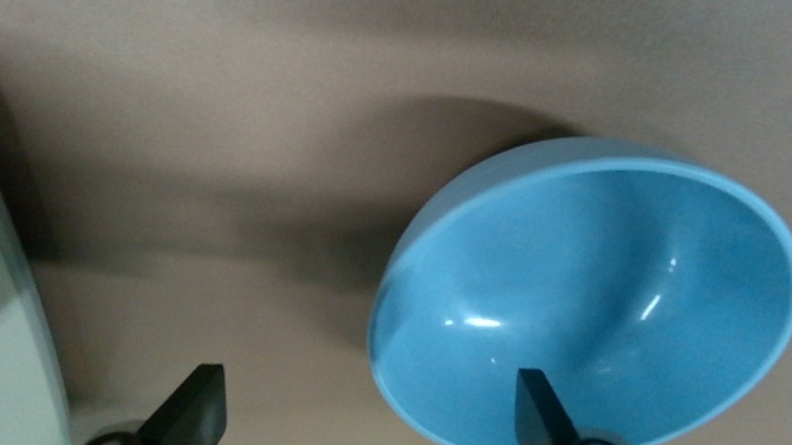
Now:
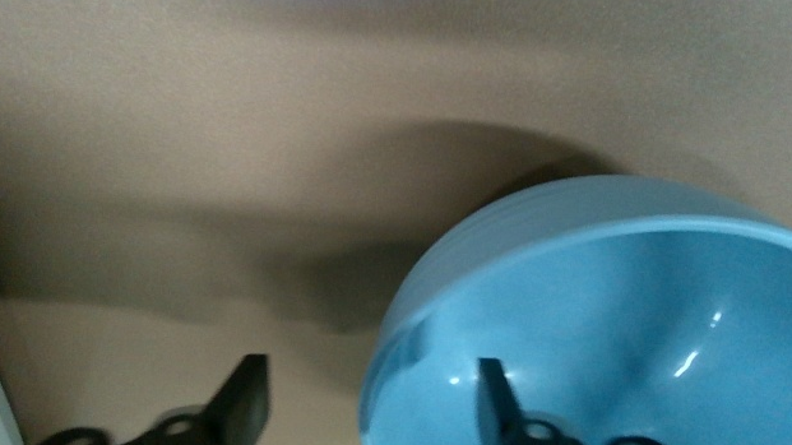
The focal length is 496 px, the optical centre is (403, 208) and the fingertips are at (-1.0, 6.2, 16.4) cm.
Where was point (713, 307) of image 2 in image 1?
[671, 254]
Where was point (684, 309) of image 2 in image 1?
[648, 258]
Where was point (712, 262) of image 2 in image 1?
[670, 211]
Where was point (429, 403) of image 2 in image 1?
[429, 345]
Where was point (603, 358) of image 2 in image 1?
[581, 304]
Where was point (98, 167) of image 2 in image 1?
[147, 137]
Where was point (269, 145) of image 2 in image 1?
[292, 118]
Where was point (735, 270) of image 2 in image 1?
[691, 220]
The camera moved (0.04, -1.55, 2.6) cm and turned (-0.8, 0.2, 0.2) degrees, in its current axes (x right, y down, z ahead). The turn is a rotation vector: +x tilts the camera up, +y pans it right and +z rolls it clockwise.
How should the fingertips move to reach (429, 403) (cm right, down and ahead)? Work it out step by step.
Same point in image 1: (429, 345)
Lens distortion: small
Without the rotation = (429, 345) rotated by (0.8, -0.2, -0.2) degrees = (428, 337)
Shift in y = 337 − 403 = -66 px
Pixels from centre = 337 − 208 = 129 px
Depth = (focal length × move down − pixels from centre × move ahead) ÷ shift = (496 × (-1.55) − 129 × 2.6) ÷ (-66) = (-768.8 − 335.4) ÷ (-66) = -1104.2 ÷ (-66) = 16.7 cm
Right of the camera = (x − centre x) × depth ÷ focal length = (429 − 403) × 16.7 ÷ 496 = 0.9 cm
Down from the camera = (y − centre y) × depth ÷ focal length = (403 − 208) × 16.7 ÷ 496 = 6.6 cm
From the fingertips = (right, down, depth) − fingertips = (0.9, 6.6, 16.7) − (-1.0, 6.2, 16.4) = (1.9, 0.4, 0.3) cm
Would the fingertips close on that exact spot? yes
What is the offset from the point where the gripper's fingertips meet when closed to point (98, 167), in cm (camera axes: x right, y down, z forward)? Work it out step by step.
Same point in image 1: (147, 137)
Lens distortion: small
Without the rotation = (147, 137) rotated by (0.8, -0.2, -0.2) degrees = (144, 131)
Shift in x = 144 − 98 = 46 px
Pixels from centre = 144 − 403 = -259 px
Depth = (focal length × move right − pixels from centre × move ahead) ÷ shift = (496 × 0.04 − (-259) × 2.6) ÷ 46 = (19.84 − (-673.4)) ÷ 46 = 693.24 ÷ 46 = 15.1 cm
Right of the camera = (x − centre x) × depth ÷ focal length = (98 − 403) × 15.1 ÷ 496 = -9.3 cm
Down from the camera = (y − centre y) × depth ÷ focal length = (167 − 208) × 15.1 ÷ 496 = -1.2 cm
From the fingertips = (right, down, depth) − fingertips = (-9.3, -1.2, 15.1) − (-1.0, 6.2, 16.4) = (-8.3, -7.4, -1.3) cm
Would the fingertips close on that exact spot? no
